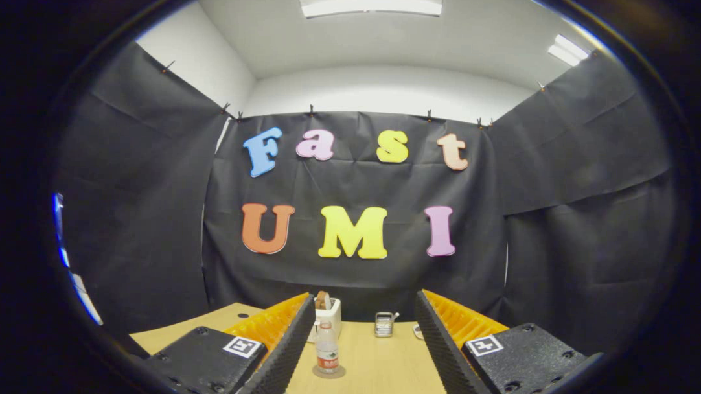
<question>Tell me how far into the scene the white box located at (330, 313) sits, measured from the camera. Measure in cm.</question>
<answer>61.2 centimeters</answer>
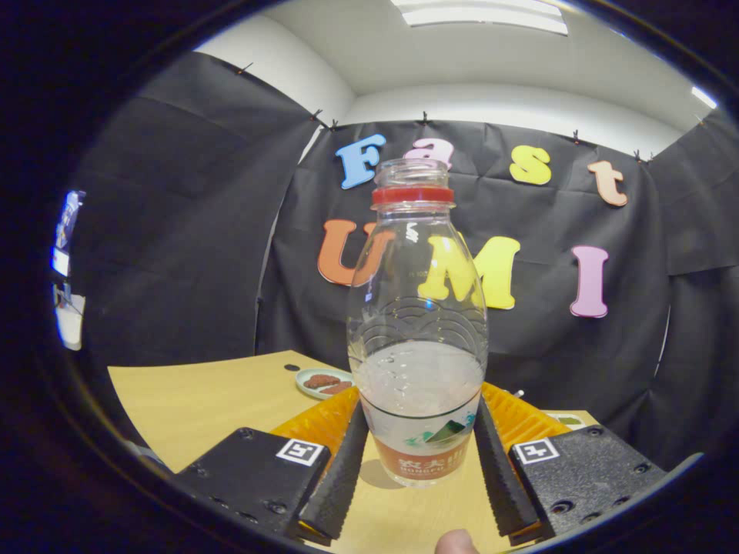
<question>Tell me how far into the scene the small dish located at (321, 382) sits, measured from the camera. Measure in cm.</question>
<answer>62.9 centimeters</answer>
